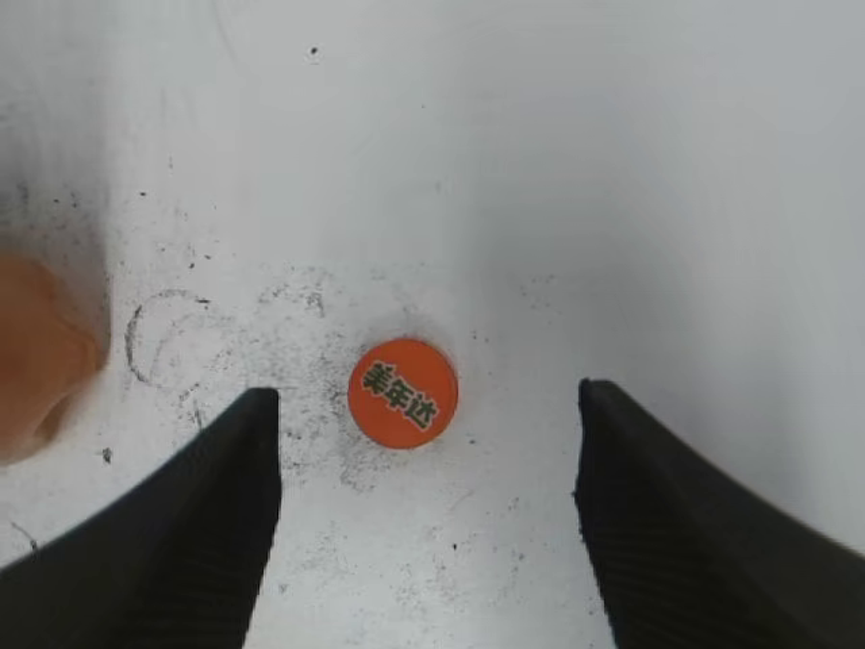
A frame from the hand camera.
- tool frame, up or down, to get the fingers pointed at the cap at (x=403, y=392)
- For pointing at the cap at (x=403, y=392), the required vertical shift in gripper coordinates is down.
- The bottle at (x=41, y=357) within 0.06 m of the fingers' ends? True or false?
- false
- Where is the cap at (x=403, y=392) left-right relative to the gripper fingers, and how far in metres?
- The left/right displacement of the cap at (x=403, y=392) relative to the tool tip is 0.006 m to the left.
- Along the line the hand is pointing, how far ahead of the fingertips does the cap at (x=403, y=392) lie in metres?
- The fingertips would draw level with the cap at (x=403, y=392) after a forward move of 0.048 m.
